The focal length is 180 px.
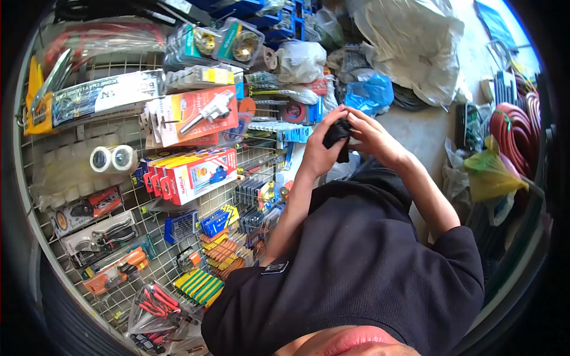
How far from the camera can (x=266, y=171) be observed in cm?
113.6

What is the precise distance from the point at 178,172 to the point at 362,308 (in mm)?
388

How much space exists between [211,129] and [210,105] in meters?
0.067

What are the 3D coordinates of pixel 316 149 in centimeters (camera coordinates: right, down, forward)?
(7.8, -4.8, 38.1)

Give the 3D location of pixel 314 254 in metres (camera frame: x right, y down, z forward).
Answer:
(0.051, 0.119, 0.244)

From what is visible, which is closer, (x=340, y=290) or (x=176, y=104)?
(x=340, y=290)

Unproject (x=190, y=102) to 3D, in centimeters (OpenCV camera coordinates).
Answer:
(-22.4, -17.5, 40.0)

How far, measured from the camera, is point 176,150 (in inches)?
19.12

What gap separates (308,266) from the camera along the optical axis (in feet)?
0.746

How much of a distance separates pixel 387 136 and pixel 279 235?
12.71 inches

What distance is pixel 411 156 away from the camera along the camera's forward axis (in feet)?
0.896

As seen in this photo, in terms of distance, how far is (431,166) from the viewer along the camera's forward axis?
1.071 m

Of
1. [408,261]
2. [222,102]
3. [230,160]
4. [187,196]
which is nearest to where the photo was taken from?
[408,261]

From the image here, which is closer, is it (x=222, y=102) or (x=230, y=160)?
(x=222, y=102)

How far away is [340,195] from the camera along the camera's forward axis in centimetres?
41.2

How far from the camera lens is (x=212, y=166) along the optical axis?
0.422 metres

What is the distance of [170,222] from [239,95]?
0.536 meters

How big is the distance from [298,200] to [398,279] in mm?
281

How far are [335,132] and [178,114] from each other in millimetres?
370

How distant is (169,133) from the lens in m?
0.388

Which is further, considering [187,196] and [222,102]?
[222,102]

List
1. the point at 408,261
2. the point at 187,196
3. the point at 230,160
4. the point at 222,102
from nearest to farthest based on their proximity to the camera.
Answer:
1. the point at 408,261
2. the point at 187,196
3. the point at 222,102
4. the point at 230,160

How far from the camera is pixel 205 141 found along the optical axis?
540 millimetres
